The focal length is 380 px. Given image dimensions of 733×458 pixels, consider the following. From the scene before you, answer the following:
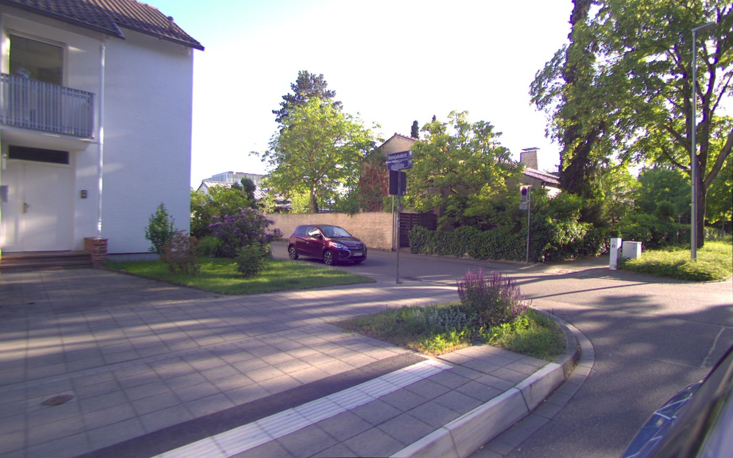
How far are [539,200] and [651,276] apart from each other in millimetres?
5119

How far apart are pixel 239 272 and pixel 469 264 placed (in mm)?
9985

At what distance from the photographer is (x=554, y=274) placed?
12.3 m

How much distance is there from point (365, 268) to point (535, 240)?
23.3ft

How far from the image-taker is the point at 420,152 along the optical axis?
1888cm

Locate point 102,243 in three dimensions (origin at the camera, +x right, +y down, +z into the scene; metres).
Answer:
(-6.90, 0.48, 10.11)

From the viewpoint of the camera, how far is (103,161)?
10.1 m

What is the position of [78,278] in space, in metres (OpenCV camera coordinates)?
(-5.91, 1.08, 7.92)

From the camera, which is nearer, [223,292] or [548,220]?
[223,292]

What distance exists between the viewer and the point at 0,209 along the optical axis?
8333 mm

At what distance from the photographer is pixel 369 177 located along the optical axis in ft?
77.7

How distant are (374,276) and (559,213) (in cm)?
1076

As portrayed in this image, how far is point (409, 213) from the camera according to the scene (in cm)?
2162

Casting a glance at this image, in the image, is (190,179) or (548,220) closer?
(190,179)

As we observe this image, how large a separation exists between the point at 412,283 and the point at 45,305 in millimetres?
7369

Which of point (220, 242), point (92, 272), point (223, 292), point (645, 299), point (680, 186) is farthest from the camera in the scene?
point (680, 186)

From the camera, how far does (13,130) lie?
8071 millimetres

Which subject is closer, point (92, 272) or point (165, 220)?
point (92, 272)

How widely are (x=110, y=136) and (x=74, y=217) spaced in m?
2.24

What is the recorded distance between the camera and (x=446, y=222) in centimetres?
2043

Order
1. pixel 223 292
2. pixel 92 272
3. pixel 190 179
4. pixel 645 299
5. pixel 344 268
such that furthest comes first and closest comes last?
1. pixel 344 268
2. pixel 190 179
3. pixel 92 272
4. pixel 645 299
5. pixel 223 292

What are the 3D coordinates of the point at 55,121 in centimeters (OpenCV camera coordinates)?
(-681, -220, 844)

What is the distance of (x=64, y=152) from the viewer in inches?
404
